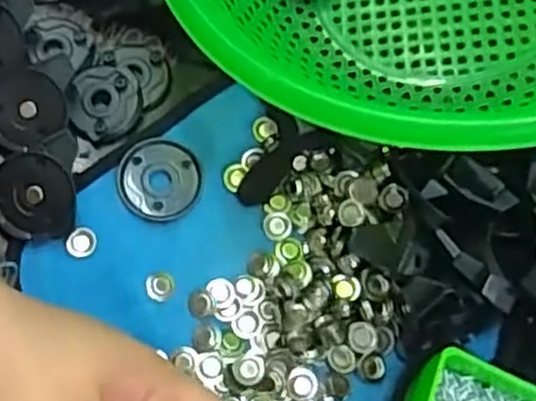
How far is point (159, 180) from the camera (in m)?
0.376
